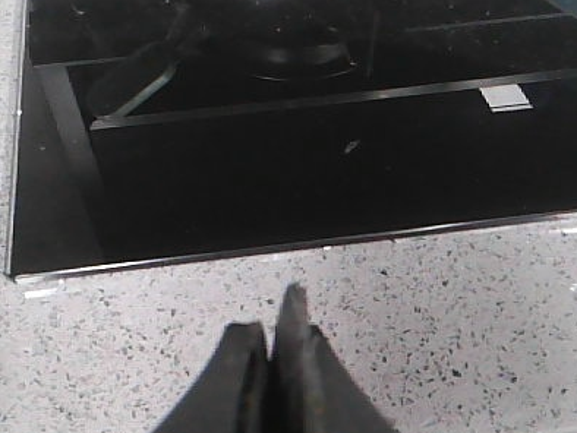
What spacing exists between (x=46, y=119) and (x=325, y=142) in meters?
0.128

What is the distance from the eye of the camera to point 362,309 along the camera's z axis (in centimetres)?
28.1

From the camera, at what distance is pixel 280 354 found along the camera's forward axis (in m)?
0.125

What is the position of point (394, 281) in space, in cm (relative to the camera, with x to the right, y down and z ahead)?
(4.2, 2.6, 28.8)

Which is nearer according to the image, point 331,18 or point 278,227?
point 278,227

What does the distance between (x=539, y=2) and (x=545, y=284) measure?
165 millimetres

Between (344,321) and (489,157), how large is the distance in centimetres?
10.3

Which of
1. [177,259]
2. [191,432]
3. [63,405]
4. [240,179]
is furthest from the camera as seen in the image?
[240,179]

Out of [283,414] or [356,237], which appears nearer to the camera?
[283,414]

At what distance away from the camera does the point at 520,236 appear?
30.1cm

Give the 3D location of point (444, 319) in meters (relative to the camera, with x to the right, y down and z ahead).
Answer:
(0.060, 0.040, 0.280)

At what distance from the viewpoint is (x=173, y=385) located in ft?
0.861

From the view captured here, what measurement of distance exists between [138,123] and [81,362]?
0.372ft

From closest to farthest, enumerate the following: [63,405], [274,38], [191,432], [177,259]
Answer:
[191,432] < [63,405] < [177,259] < [274,38]

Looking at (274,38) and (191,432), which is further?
(274,38)

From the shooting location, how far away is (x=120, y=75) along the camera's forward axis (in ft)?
1.120

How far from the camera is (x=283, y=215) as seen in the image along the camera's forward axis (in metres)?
0.300

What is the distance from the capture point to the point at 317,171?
1.027 feet

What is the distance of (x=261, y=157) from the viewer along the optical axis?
316mm

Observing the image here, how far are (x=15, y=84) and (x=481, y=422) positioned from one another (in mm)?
254

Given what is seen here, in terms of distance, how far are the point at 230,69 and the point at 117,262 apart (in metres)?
0.113

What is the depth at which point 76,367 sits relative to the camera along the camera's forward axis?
0.266m

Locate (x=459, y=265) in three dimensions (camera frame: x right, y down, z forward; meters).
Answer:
(0.069, 0.020, 0.292)
